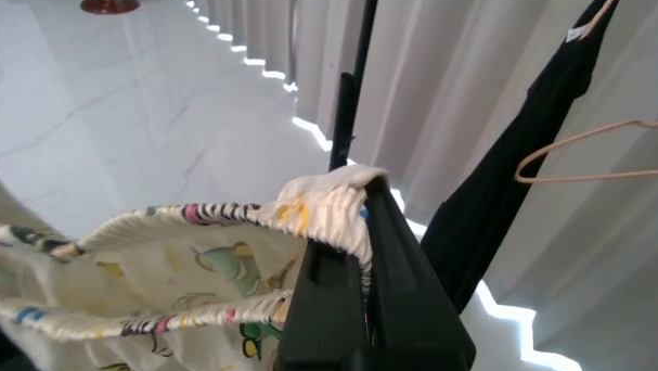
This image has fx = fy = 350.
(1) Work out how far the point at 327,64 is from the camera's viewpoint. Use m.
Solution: I'd estimate 1.427 meters.
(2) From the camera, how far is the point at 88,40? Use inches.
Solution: That's 79.7 inches.
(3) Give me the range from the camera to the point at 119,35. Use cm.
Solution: Close to 210.8 centimeters.
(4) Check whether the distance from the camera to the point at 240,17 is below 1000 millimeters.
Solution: No
